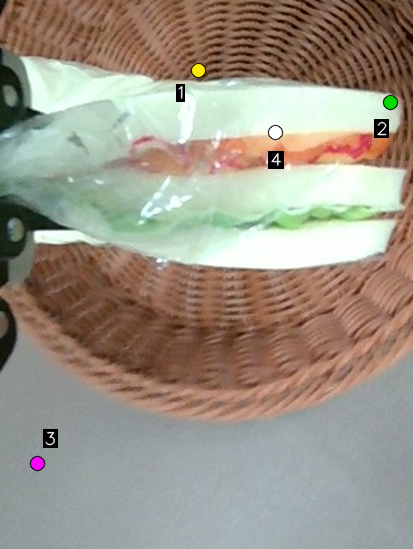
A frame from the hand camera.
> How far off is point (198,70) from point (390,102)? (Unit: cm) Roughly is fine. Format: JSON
{"result_cm": 19}
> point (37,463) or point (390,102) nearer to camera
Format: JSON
{"result": "point (390,102)"}
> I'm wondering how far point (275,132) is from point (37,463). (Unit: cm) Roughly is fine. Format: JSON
{"result_cm": 32}
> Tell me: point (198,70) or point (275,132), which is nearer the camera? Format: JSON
{"result": "point (275,132)"}
